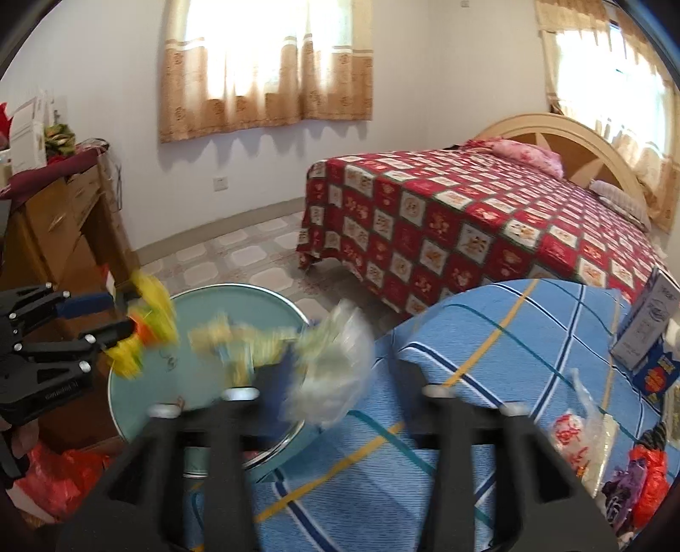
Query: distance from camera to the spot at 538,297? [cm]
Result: 25.9 cm from the camera.
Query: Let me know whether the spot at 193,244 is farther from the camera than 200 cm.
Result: nope
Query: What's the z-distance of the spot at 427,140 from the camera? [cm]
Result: Around 250.1 cm.
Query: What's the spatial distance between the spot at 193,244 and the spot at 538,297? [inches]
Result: It's about 70.9 in.
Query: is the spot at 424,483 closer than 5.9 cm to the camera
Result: nope
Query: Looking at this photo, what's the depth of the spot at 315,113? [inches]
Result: It's roughly 57.3 in from the lens.
